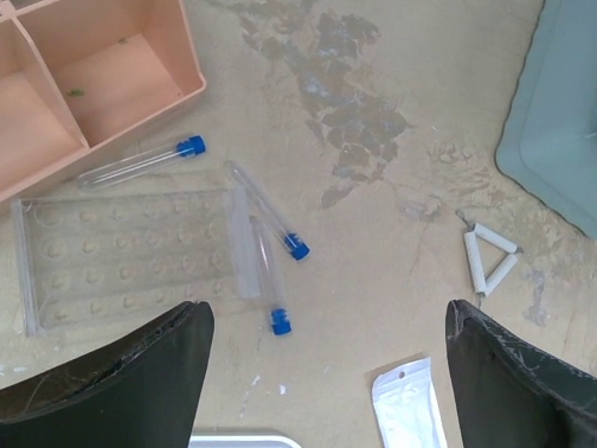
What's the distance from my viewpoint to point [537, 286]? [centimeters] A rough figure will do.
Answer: 49cm
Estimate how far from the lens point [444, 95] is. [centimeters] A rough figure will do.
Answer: 47cm
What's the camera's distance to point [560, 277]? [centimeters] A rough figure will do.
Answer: 50cm
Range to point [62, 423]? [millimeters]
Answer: 75mm
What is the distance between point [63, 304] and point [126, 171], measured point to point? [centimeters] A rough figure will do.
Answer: 9cm
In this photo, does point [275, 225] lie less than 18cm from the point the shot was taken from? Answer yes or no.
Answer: No
